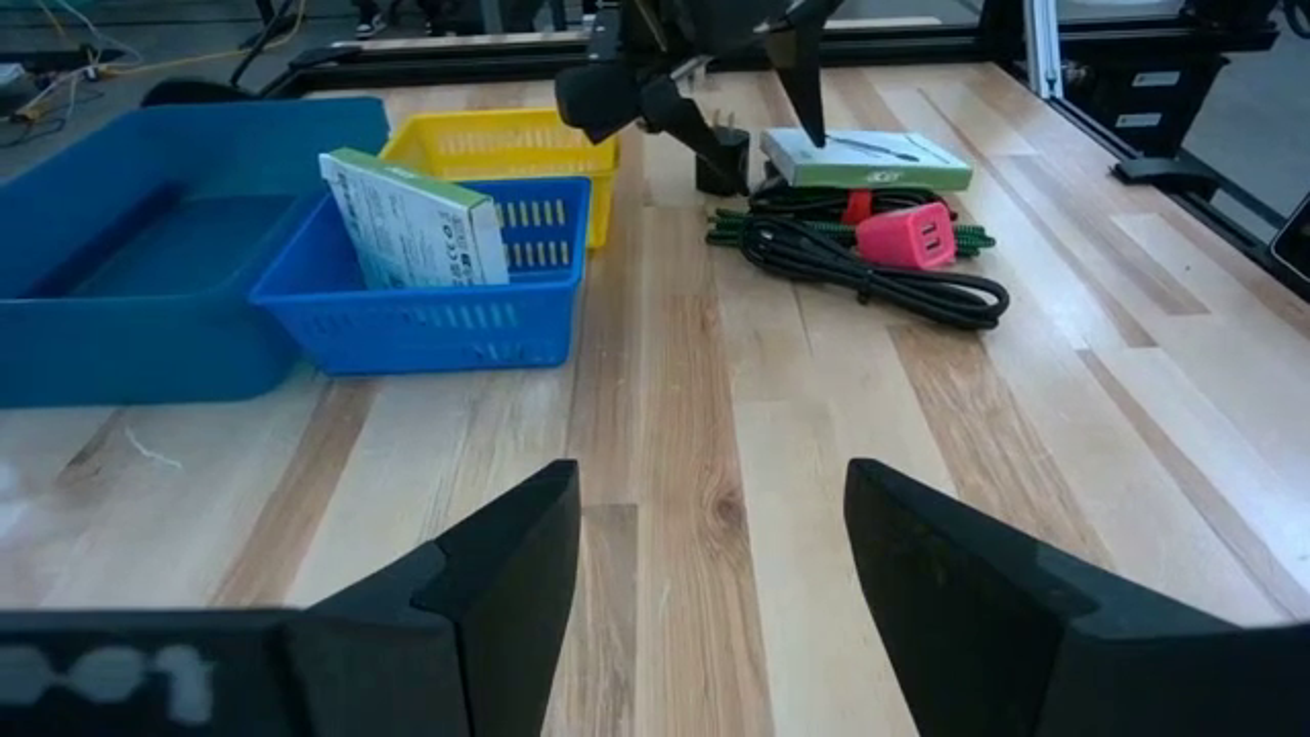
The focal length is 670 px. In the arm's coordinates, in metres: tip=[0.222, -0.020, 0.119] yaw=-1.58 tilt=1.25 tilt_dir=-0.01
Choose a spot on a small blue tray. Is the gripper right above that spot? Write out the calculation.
Small blue tray: at (420, 308)
Where the gripper would land: below the image
Offset right in the image ≈ -0.122 m
Offset up in the image ≈ 0.183 m
Image right, in the arm's axes = (cos(yaw), sin(yaw)) = (cos(-1.58), sin(-1.58)) = (-0.009, -1.000)
Image up, in the arm's axes = (-sin(yaw), cos(yaw)) = (1.000, -0.009)
Move = offset right · image right + offset up · image up = -0.122 · (-0.009, -1.000) + 0.183 · (1.000, -0.009) = (0.184, 0.120) m
Target = tip + move = (0.222, -0.020) + (0.184, 0.120) = (0.406, 0.100) m
Distance to move = √(0.184² + 0.120²) = 0.220 m
Lined up (within 0.02 m)? 0.220 ≥ 0.02, so no
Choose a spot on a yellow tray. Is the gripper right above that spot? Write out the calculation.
Yellow tray: at (502, 148)
Where the gripper would land: below the image
Offset right in the image ≈ -0.126 m
Offset up in the image ≈ 0.402 m
Image right, in the arm's axes = (cos(yaw), sin(yaw)) = (cos(-1.58), sin(-1.58)) = (-0.009, -1.000)
Image up, in the arm's axes = (-sin(yaw), cos(yaw)) = (1.000, -0.009)
Move = offset right · image right + offset up · image up = -0.126 · (-0.009, -1.000) + 0.402 · (1.000, -0.009) = (0.403, 0.122) m
Target = tip + move = (0.222, -0.020) + (0.403, 0.122) = (0.625, 0.102) m
Distance to move = √(0.403² + 0.122²) = 0.421 m
Lined up (within 0.02 m)? 0.421 ≥ 0.02, so no
